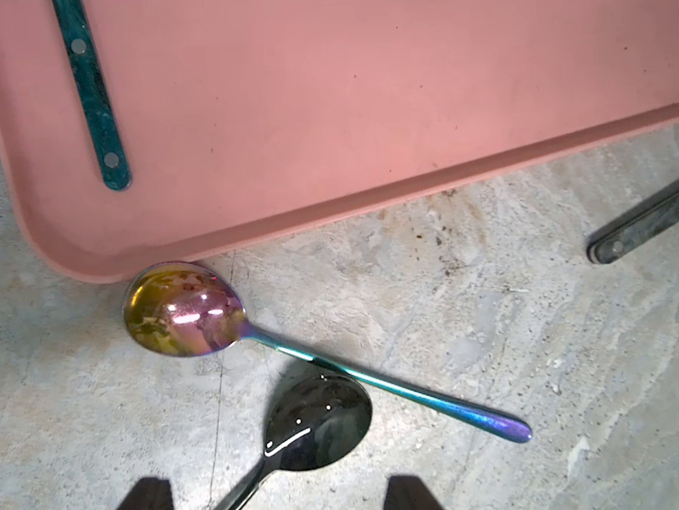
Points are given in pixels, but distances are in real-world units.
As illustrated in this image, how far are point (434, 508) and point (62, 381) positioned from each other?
6.50 inches

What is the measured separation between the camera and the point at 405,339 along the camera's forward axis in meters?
0.222

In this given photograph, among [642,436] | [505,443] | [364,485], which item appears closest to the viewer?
[364,485]

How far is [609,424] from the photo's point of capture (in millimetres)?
256

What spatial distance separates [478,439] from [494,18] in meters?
0.203

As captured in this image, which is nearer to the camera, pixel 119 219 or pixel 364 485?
pixel 119 219

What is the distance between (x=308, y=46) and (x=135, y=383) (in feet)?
0.551

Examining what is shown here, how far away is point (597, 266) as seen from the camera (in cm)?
25.5

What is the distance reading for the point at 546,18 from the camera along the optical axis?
24.6cm

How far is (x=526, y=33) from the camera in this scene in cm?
24.2

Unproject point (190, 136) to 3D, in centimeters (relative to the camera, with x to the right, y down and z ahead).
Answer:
(-6.9, -5.1, 19.0)

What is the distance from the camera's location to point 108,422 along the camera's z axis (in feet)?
0.591

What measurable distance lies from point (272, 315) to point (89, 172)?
10.3 centimetres

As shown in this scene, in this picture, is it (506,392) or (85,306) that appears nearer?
(85,306)

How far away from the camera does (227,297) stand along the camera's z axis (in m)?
0.183

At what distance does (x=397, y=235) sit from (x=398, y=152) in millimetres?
38

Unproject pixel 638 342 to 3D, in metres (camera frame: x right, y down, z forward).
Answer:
(0.160, 0.044, 0.262)

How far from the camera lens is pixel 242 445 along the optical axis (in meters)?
0.198

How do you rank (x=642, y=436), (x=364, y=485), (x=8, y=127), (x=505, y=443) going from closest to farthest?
(x=8, y=127) → (x=364, y=485) → (x=505, y=443) → (x=642, y=436)

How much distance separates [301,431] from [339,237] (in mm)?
85

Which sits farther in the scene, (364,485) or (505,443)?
(505,443)

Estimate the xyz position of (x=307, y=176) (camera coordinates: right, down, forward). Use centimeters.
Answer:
(-1.6, -3.5, 20.6)

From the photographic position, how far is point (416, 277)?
0.224 metres
